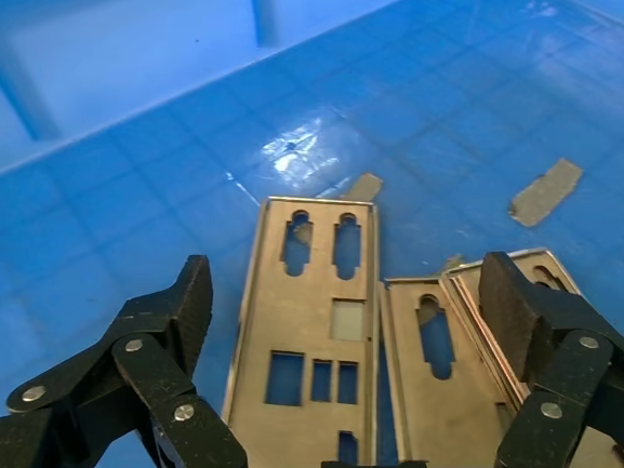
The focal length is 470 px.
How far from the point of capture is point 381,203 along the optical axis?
7.98 inches

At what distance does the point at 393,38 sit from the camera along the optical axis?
10.91 inches

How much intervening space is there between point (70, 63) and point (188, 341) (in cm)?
14.5

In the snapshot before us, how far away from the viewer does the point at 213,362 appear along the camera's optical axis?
16.0cm

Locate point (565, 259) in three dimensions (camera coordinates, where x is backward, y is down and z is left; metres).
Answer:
(-0.185, 0.010, -0.100)

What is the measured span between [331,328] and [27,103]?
0.16m

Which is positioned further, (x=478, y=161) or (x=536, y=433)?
(x=478, y=161)

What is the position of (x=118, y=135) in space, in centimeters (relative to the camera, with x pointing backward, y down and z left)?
(-22.5, -4.7, 9.2)

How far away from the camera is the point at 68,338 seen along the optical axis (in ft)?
0.54

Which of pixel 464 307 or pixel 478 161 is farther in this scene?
pixel 478 161

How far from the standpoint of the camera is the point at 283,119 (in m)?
0.23

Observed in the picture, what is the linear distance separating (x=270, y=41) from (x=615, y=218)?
0.629 feet

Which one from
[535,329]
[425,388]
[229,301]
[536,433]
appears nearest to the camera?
[536,433]

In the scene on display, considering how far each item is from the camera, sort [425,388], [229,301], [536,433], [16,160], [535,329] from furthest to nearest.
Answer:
[16,160] → [229,301] → [425,388] → [535,329] → [536,433]

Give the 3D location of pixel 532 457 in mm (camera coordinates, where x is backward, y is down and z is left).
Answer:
(-74, 36, -36)

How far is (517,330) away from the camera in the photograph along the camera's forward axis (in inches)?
5.04

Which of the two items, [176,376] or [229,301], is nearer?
[176,376]

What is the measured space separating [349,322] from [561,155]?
5.32 inches

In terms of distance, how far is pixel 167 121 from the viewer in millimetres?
232

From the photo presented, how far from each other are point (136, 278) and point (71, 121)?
0.09 metres

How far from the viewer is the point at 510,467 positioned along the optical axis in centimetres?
7.3

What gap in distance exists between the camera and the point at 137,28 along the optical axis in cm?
21.0

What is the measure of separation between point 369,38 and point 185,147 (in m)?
0.13
